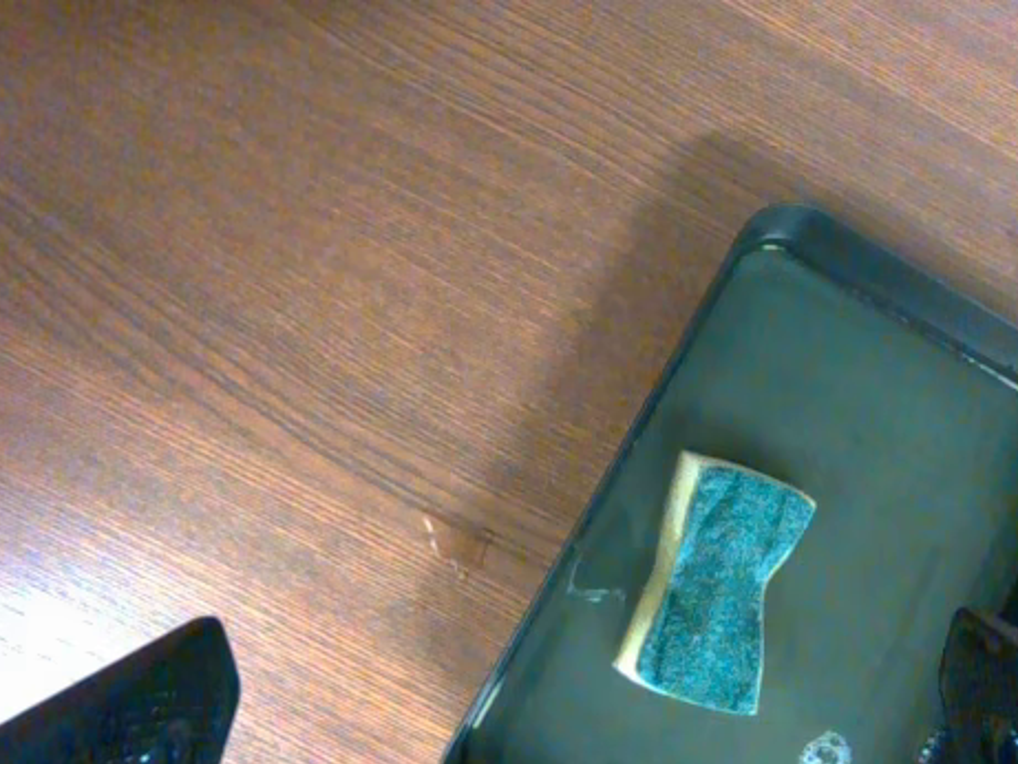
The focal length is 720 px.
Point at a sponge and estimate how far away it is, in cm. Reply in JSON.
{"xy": [736, 520], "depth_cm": 27.7}
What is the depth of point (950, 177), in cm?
33.1
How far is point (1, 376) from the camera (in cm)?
29.3
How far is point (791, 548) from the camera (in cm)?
28.5
